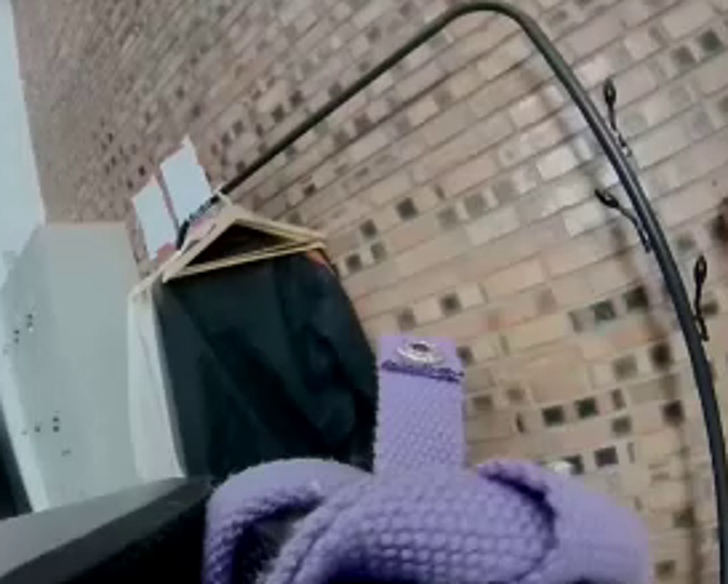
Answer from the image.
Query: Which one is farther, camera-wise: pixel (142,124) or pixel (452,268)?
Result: pixel (142,124)
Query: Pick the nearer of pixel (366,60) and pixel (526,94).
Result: pixel (526,94)
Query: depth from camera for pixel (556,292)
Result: 35.1 in
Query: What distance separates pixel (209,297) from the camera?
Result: 34.6 in
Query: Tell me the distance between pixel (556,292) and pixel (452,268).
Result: 9.2 in
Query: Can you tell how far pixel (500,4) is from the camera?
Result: 25.1 in
